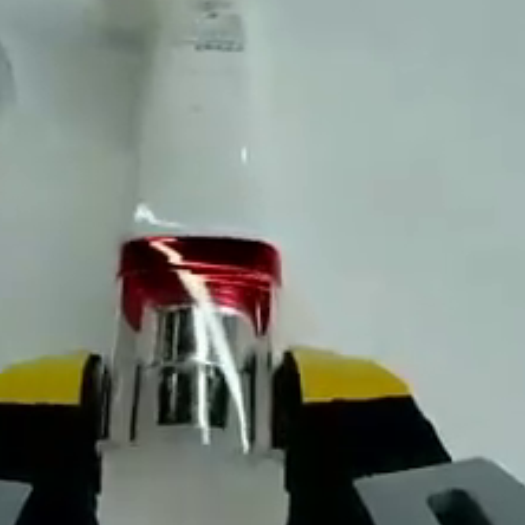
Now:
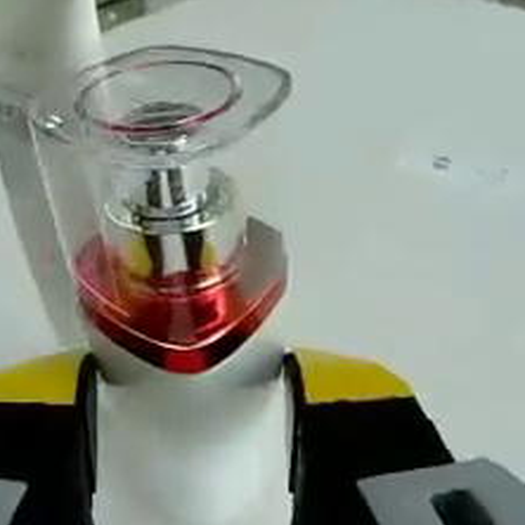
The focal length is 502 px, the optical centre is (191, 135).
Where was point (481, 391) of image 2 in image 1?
[462, 27]
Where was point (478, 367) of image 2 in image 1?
[456, 13]
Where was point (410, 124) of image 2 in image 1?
out of view
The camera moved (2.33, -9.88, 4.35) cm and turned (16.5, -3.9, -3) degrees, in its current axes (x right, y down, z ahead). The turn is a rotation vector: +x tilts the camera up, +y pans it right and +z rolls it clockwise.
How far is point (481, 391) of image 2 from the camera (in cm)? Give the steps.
Same point in image 1: (462, 27)
Lens distortion: too large to triangulate
Estimated depth ≈ 17.7 cm
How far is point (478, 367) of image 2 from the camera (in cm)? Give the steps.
Same point in image 1: (456, 13)
Lens distortion: too large to triangulate
Estimated depth ≈ 18.9 cm
